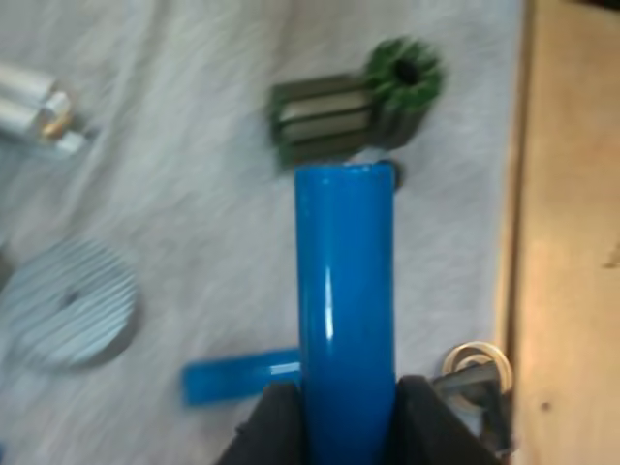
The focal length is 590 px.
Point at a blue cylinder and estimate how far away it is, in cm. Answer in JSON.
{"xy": [343, 202], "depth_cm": 8.5}
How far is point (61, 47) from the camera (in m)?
0.303
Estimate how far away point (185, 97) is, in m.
0.305
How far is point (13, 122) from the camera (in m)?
0.265
